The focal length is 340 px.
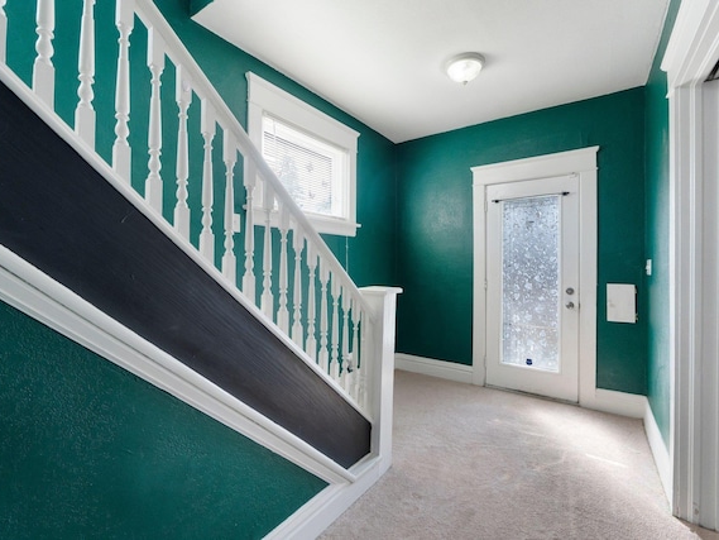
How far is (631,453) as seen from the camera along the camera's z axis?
210 centimetres

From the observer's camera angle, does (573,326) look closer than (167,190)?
No

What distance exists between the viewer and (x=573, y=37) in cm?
211

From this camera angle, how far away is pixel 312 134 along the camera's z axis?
2813 millimetres

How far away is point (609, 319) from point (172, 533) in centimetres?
312

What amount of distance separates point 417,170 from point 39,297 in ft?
11.4

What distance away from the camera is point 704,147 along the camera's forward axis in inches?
56.1

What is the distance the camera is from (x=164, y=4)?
75.9 inches

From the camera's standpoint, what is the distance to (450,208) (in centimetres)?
355

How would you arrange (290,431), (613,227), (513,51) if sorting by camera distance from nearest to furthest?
(290,431)
(513,51)
(613,227)

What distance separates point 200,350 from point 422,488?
1378 millimetres

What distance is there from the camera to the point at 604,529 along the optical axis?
1.48m

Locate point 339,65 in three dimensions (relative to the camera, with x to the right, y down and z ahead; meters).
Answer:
(-0.14, -1.46, 2.46)

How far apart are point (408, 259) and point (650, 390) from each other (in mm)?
2301

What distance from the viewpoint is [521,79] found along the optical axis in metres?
2.57

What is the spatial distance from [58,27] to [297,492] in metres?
2.24

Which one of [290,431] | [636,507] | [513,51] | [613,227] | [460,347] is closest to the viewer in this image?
[290,431]

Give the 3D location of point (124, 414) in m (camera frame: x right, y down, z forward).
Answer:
(-0.63, 0.39, 0.94)

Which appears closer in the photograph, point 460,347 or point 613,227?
point 613,227

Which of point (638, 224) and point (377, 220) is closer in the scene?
point (638, 224)

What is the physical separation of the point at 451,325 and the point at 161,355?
300cm

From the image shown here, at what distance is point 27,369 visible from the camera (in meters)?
0.80

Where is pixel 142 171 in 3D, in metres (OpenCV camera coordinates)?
(-1.12, -0.51, 1.80)
